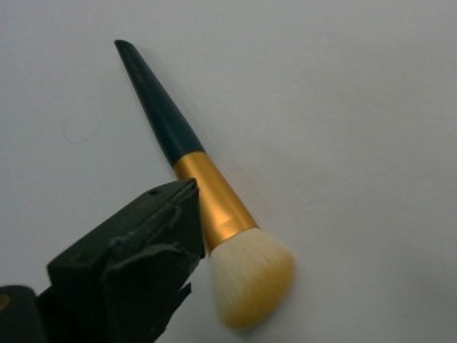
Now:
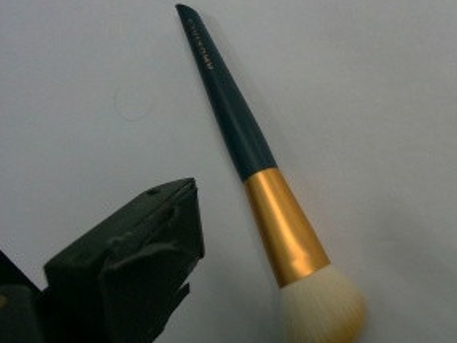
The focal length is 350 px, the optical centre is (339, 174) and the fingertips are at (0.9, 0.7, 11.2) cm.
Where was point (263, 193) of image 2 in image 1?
[189, 171]
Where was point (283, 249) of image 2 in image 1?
[207, 216]
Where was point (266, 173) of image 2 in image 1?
[191, 156]
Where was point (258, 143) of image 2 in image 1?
[185, 134]
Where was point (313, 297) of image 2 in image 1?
[237, 252]
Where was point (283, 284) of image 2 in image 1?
[211, 249]
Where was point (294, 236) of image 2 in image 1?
[218, 204]
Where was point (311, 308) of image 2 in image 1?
[235, 262]
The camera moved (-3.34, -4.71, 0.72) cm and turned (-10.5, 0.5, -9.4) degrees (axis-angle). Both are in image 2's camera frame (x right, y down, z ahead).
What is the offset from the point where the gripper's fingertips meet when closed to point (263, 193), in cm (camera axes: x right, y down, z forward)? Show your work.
Match in image 1: (189, 171)
Lens distortion: small
With the camera's turn undone = (189, 171) rotated by (10.5, -0.5, 9.4) degrees = (189, 80)
Parallax in y = 80 − 193 = -113 px
Pixels from centre = 80 − 174 = -94 px
Depth = (focal length × move down − pixels from centre × move ahead) / parallax = (350 × (-4.71) − (-94) × 0.72) / (-113) = (-1648.5 − (-67.68)) / (-113) = -1580.82 / (-113) = 14.0 cm
Right of the camera = (x − centre x) × depth / focal length = (263 − 339) × 14.0 / 350 = -3.0 cm
Down from the camera = (y − centre y) × depth / focal length = (193 − 174) × 14.0 / 350 = 0.8 cm
From the fingertips = (right, down, depth) − fingertips = (-3.0, 0.8, 14.0) − (0.9, 0.7, 11.2) = (-3.9, 0.1, 2.8) cm
Between the fingers? no
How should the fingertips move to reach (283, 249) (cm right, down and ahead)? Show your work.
Match in image 1: (207, 216)
Lens distortion: small
With the camera's turn undone = (207, 216) rotated by (10.5, -0.5, 9.4) degrees = (204, 129)
Parallax in y = 129 − 249 = -120 px
Pixels from centre = 129 − 174 = -45 px
Depth = (focal length × move down − pixels from centre × move ahead) / parallax = (350 × (-4.71) − (-45) × 0.72) / (-120) = (-1648.5 − (-32.4)) / (-120) = -1616.1 / (-120) = 13.5 cm
Right of the camera = (x − centre x) × depth / focal length = (283 − 339) × 13.5 / 350 = -2.2 cm
Down from the camera = (y − centre y) × depth / focal length = (249 − 174) × 13.5 / 350 = 2.9 cm
From the fingertips = (right, down, depth) − fingertips = (-2.2, 2.9, 13.5) − (0.9, 0.7, 11.2) = (-3.1, 2.2, 2.3) cm
Between the fingers? no
